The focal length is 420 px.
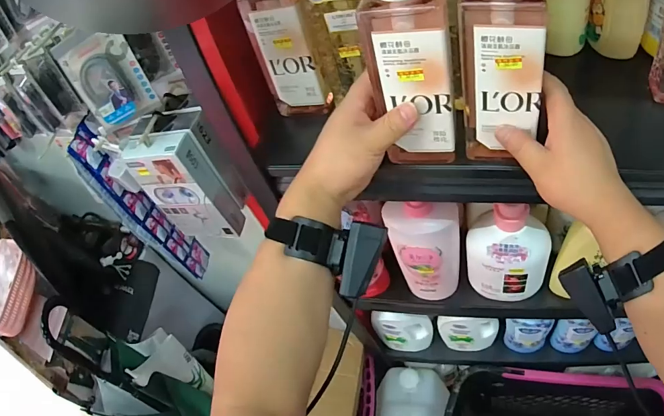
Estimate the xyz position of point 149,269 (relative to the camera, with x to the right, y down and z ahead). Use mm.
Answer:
(-476, 153, 980)

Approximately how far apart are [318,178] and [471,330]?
611 millimetres

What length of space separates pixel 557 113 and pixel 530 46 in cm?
7.1

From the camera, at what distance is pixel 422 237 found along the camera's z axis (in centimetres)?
54.5

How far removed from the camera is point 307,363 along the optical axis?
0.354 meters

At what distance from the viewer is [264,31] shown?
41.7cm

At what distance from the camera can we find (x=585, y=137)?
0.296 metres

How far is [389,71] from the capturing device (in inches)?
12.86

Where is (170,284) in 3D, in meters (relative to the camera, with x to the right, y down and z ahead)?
(-0.443, 0.199, 1.042)

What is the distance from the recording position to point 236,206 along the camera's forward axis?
0.582 m

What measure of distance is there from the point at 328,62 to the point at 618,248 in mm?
344

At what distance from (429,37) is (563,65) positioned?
28.6 centimetres

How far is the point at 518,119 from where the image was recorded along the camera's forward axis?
329 mm

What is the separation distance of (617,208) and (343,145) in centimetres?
23.8

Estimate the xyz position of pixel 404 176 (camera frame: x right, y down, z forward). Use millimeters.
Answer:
(76, -33, 430)

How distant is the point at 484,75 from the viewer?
0.307 m

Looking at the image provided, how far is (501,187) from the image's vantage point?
40.0 cm
